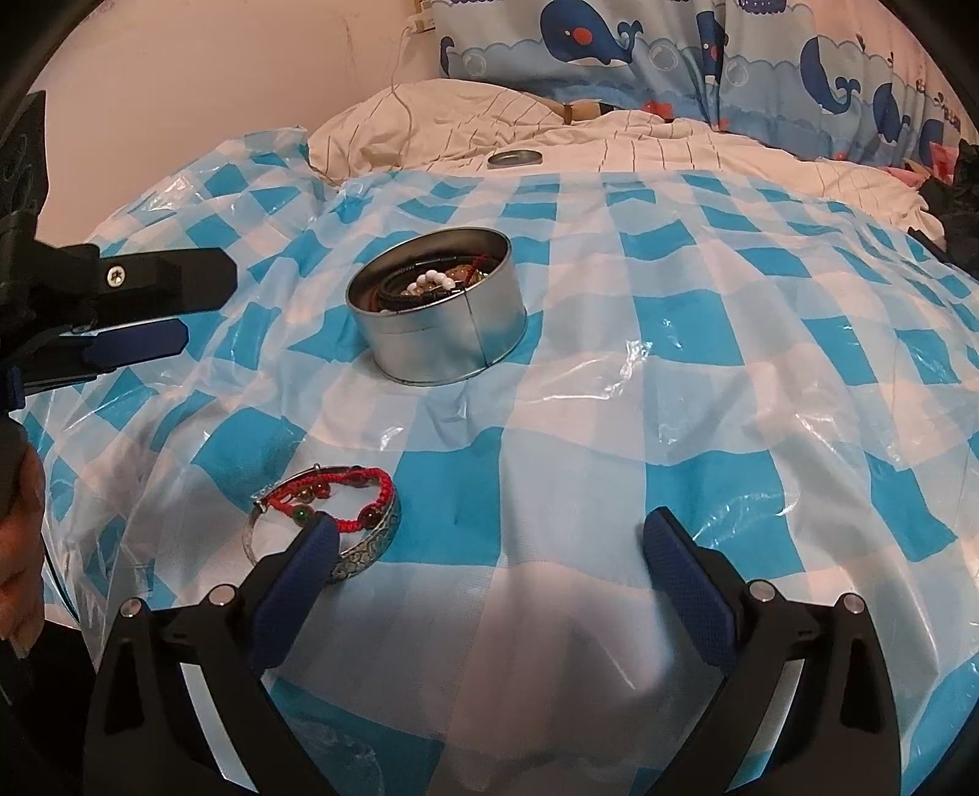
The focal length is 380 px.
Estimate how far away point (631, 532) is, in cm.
11.2
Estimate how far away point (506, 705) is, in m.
0.07
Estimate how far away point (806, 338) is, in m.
0.14
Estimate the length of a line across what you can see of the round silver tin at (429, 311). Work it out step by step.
True span ≈ 8.9 cm
Edges: (359, 331), (519, 286)
Span in pixels = √((519 − 359)² + (331 − 286)²) = 166 px
